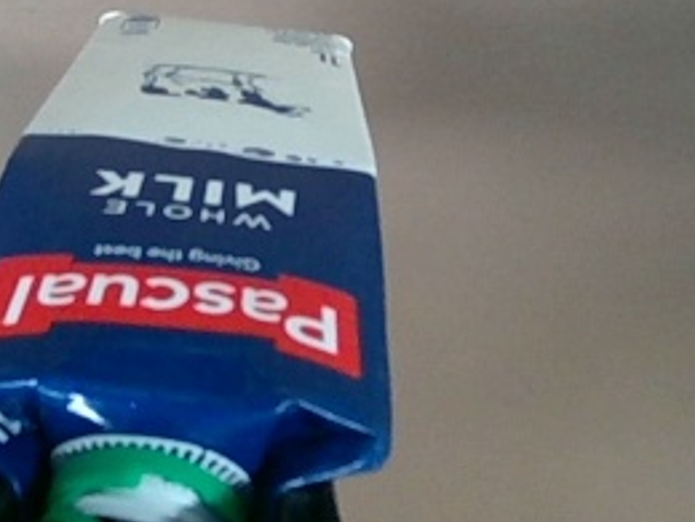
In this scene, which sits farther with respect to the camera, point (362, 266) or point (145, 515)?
point (362, 266)

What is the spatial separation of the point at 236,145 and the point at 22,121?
338mm

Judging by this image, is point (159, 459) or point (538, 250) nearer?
point (159, 459)

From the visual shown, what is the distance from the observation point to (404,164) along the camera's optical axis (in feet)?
1.69

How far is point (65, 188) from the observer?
16.7cm

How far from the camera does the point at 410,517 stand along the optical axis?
598 millimetres

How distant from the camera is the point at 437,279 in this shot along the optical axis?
1.778ft

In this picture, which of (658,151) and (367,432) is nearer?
(367,432)

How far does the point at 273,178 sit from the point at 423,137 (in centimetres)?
34.1

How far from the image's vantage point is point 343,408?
0.14 meters

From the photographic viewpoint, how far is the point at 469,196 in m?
0.53

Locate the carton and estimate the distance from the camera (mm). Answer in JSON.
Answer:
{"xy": [172, 279], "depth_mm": 150}

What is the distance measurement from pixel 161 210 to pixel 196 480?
0.05 meters

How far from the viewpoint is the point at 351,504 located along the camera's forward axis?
0.59m

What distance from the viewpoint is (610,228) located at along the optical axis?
1.769ft

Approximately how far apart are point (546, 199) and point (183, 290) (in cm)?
40.2

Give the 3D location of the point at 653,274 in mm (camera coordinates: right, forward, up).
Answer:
(153, 551, -5)

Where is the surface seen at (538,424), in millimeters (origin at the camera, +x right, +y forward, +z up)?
(99, 581, -85)
